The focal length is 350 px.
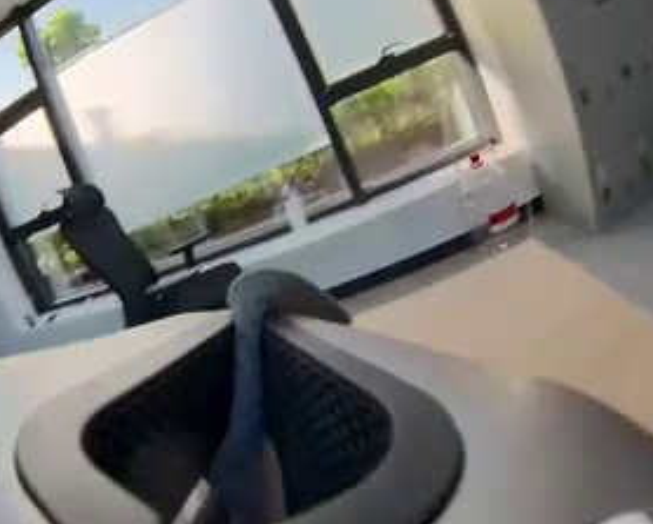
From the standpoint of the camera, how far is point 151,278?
5.492ft

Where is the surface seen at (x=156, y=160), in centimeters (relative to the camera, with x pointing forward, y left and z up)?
(198.4, 106.7, 59.2)

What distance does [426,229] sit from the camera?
1.841 m

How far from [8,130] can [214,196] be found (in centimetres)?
167.6

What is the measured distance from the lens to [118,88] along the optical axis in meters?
1.769

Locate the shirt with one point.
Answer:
[240,428]

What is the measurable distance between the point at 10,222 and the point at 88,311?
1.016m

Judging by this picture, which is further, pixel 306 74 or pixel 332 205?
pixel 332 205

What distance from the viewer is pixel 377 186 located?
6.836ft

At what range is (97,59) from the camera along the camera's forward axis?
167.7 centimetres

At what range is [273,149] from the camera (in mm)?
2000

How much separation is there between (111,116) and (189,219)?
859 millimetres

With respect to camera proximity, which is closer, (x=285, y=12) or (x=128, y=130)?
(x=285, y=12)

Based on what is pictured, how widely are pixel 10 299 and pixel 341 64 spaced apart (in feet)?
9.362

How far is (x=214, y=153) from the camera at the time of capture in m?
1.991

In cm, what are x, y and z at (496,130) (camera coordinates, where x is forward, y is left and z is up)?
(192.9, -102.3, 70.2)

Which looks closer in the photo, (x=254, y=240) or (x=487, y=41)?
(x=487, y=41)

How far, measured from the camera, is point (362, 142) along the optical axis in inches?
78.45
